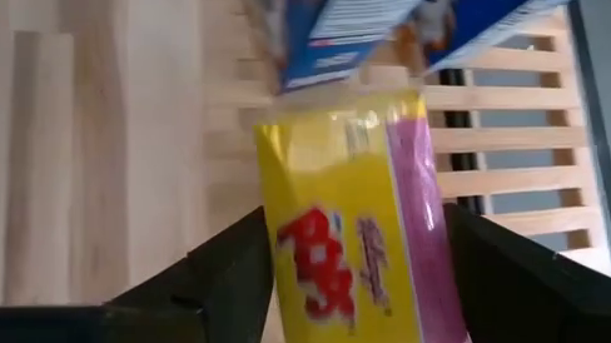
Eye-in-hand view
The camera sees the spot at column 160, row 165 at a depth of 36.2 cm.
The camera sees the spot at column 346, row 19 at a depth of 14.4 cm.
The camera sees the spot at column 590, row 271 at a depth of 6.8 cm.
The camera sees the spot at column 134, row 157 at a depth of 35.8 cm.
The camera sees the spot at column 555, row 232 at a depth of 25.2 cm.
